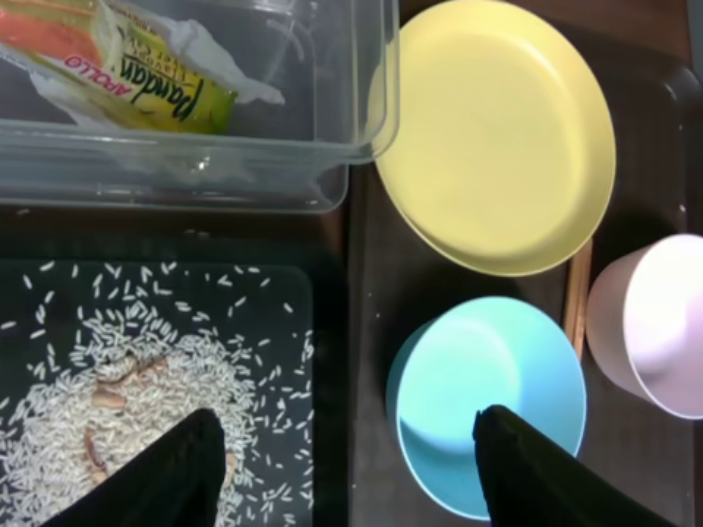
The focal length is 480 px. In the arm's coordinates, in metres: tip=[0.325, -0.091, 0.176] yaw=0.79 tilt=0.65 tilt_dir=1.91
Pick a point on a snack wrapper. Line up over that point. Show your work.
Snack wrapper: at (107, 66)
Where the gripper would land: (240, 359)
Error right in the picture: about -0.071 m
Error up in the picture: about 0.140 m
Picture right, in the arm's axes = (cos(yaw), sin(yaw)) = (cos(0.79), sin(0.79)) = (0.704, 0.710)
Picture up, in the arm's axes = (-sin(yaw), cos(yaw)) = (-0.710, 0.704)
Move = error right * picture right + error up * picture up = -0.071 * (0.704, 0.710) + 0.140 * (-0.710, 0.704) = (-0.149, 0.048) m
New position = tip + move = (0.325, -0.091) + (-0.149, 0.048) = (0.176, -0.043) m
Distance to move = sqrt((-0.149)^2 + 0.048^2) = 0.157 m
Lined up before moving (within 0.02 m)? 0.157 >= 0.02, so no
